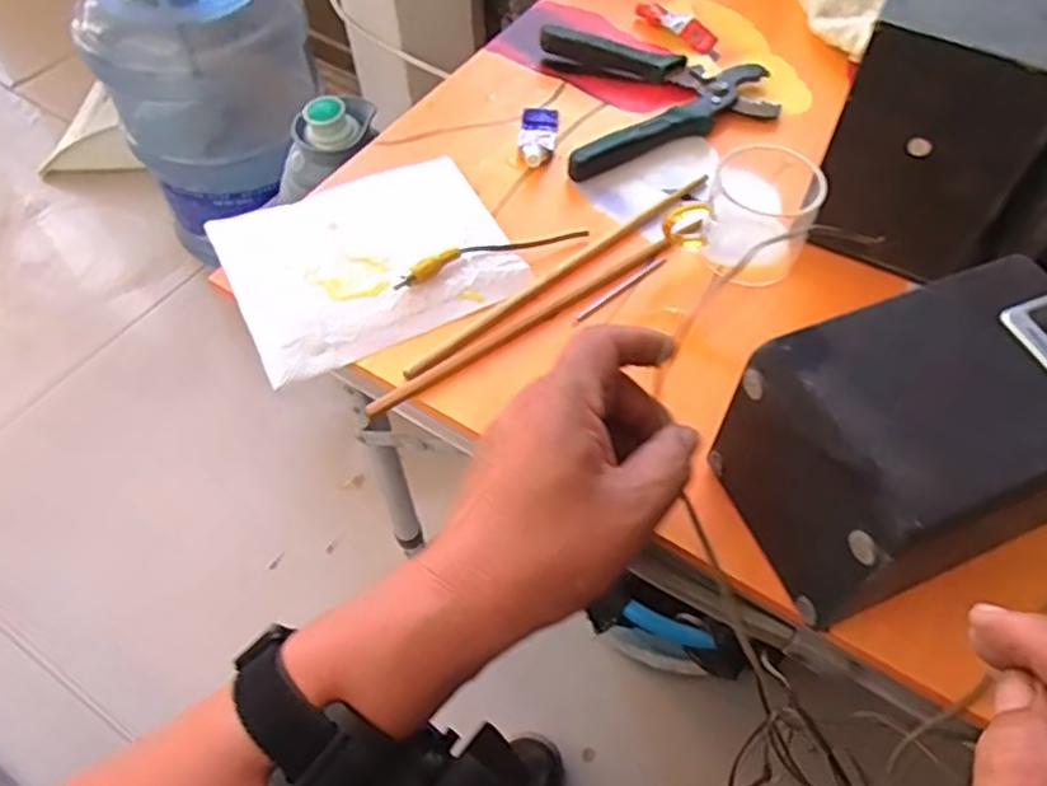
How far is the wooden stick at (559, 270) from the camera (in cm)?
44.4
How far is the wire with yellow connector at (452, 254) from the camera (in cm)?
44.0
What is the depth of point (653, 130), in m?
0.511
